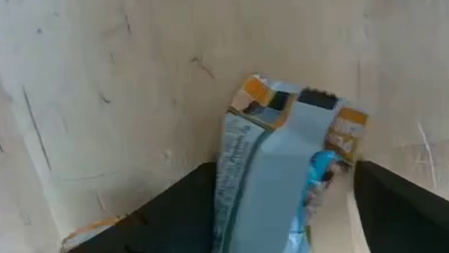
- Give me the fingertip distance to the light-blue shiny wrapped granola bar at pixel column 273, row 178.
- 25 millimetres
